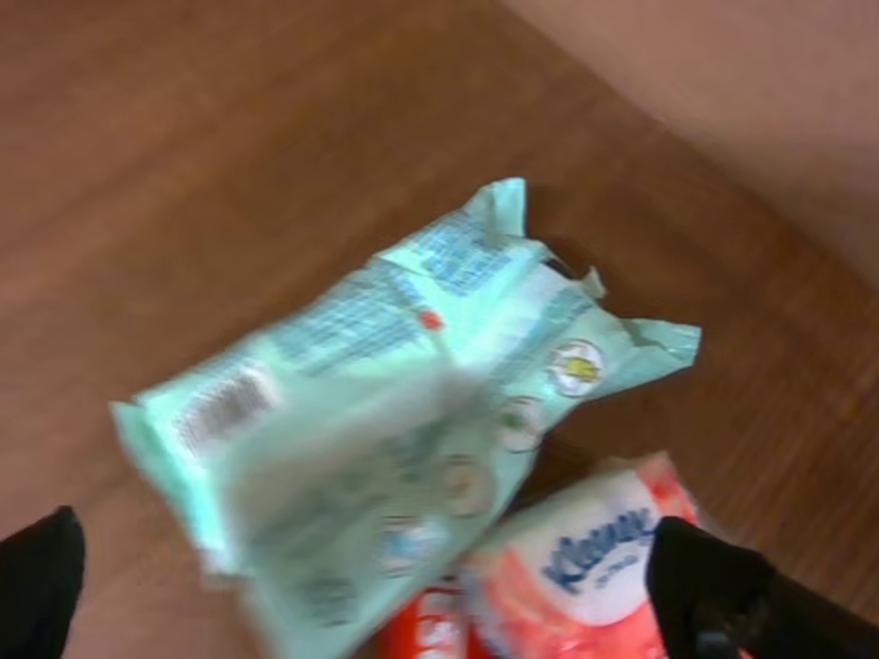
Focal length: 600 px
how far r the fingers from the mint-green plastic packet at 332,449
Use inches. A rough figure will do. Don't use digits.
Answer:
two inches
